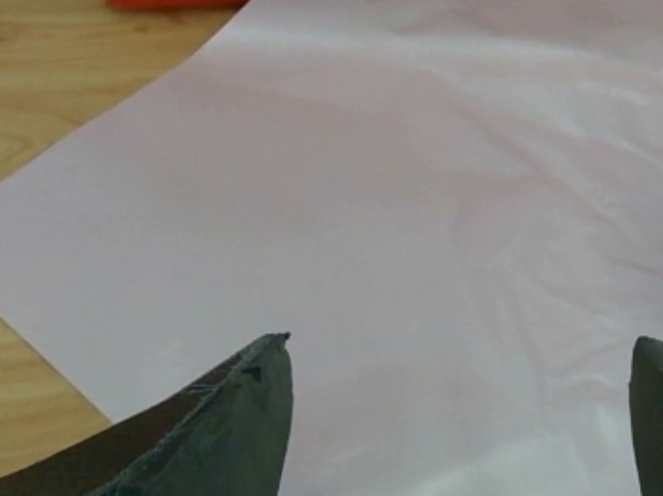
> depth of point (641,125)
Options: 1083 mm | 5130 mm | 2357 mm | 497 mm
497 mm
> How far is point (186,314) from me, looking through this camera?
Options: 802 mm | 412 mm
412 mm
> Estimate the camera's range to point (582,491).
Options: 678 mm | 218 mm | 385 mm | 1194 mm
385 mm
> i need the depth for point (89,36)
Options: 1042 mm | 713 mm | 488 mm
488 mm
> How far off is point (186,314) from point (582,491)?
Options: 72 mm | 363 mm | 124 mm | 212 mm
212 mm
